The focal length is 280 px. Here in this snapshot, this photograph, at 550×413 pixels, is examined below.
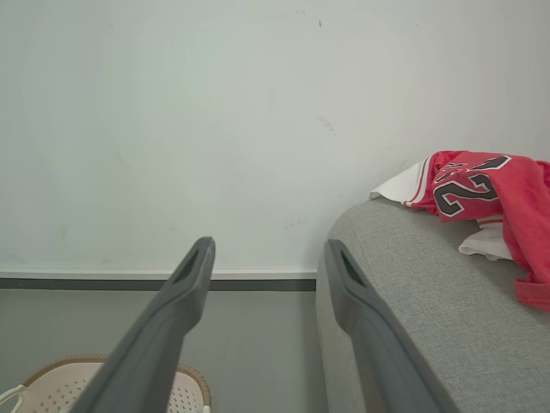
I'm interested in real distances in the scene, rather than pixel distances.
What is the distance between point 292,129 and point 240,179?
15.1cm

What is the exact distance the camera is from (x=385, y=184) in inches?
18.00

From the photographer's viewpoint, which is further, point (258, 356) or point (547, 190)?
point (258, 356)

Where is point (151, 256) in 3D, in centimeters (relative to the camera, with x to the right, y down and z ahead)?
(-32.1, 12.9, 70.5)

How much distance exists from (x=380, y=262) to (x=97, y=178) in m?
0.607

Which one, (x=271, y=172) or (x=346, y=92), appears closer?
(x=346, y=92)

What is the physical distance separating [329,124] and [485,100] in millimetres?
291

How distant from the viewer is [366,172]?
23.24 inches

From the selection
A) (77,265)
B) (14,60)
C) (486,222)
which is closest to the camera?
(486,222)

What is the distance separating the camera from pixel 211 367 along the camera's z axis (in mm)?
551

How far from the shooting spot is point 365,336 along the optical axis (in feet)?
0.217

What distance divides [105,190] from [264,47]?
1.494 ft

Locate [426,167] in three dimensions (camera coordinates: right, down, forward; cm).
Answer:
(23.2, -5.9, 42.9)

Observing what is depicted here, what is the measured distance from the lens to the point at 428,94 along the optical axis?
520 mm

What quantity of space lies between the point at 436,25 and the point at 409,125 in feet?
0.537

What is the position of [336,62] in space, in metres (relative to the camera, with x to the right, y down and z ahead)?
(0.107, -0.250, 0.502)

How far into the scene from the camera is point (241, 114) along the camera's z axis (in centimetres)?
54.5

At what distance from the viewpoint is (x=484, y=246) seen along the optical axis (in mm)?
282

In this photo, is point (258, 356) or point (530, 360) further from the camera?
point (258, 356)

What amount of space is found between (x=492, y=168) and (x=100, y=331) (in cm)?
81.1

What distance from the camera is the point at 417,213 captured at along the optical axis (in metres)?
0.390

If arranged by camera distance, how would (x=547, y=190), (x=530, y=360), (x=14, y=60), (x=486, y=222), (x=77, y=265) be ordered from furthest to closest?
(x=77, y=265) > (x=14, y=60) > (x=486, y=222) > (x=547, y=190) > (x=530, y=360)

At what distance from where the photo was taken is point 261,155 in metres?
0.579
